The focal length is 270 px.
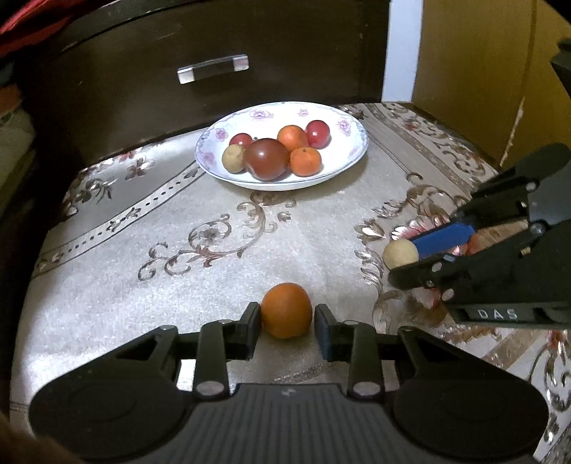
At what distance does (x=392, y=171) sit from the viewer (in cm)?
26.5

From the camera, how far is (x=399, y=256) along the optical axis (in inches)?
6.83

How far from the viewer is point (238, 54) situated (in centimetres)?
27.9

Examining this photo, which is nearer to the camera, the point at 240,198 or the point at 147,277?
the point at 147,277

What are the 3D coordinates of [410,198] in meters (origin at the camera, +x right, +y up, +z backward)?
(0.120, 0.047, -0.236)

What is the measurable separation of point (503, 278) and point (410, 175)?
0.203m

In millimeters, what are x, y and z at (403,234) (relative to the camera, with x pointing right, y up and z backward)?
(98, 11, -209)

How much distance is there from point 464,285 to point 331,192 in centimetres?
16.3

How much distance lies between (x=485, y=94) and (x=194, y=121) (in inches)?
30.33

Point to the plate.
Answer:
[351,157]

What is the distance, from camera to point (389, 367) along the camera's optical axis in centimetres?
14.9

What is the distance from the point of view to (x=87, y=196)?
0.893ft

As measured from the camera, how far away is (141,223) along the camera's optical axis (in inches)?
9.23

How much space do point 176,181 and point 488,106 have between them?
0.815 meters

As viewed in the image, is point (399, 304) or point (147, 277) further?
point (147, 277)

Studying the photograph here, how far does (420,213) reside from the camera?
22.3 centimetres

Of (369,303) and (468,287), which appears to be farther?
(369,303)

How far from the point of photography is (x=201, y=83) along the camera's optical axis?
0.295 metres
